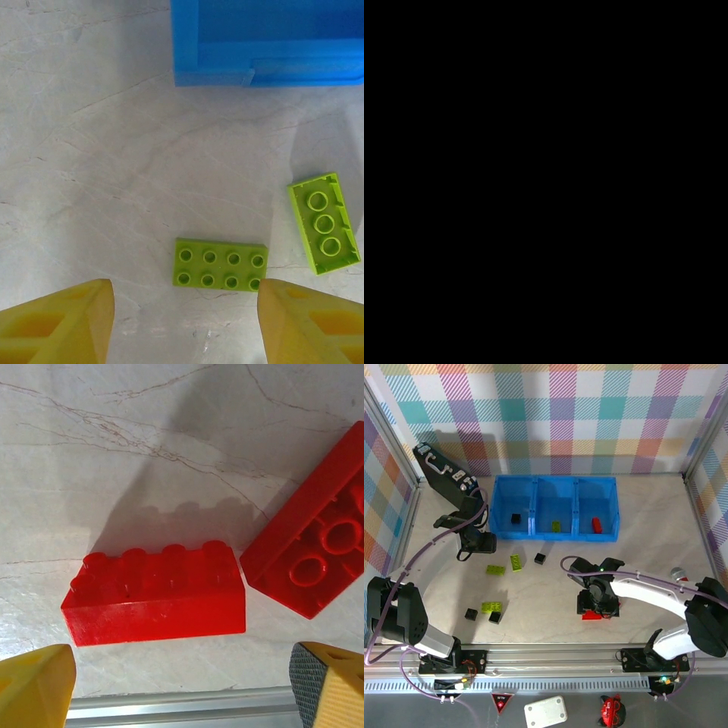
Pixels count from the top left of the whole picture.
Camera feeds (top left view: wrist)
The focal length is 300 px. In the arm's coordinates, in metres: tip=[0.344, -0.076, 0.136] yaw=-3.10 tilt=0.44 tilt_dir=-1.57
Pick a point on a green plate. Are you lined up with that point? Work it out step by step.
Green plate: pixel (220, 264)
Going straight down, the gripper lands at: (180, 230)
Offset right in the picture: about 0.026 m
Offset up in the picture: about -0.021 m
Picture right, in the arm's axes = (cos(yaw), sin(yaw)) = (cos(-3.10), sin(-3.10)) = (-0.999, -0.042)
Picture up, in the arm's axes = (-sin(yaw), cos(yaw)) = (0.042, -0.999)
Move = offset right * picture right + offset up * picture up = 0.026 * (-0.999, -0.042) + (-0.021) * (0.042, -0.999) = (-0.027, 0.020) m
Goal = tip + move = (0.344, -0.076) + (-0.027, 0.020) = (0.317, -0.056) m
Distance to move = sqrt((-0.027)^2 + 0.020^2) = 0.034 m
Lined up (within 0.02 m)? 0.034 >= 0.02, so no
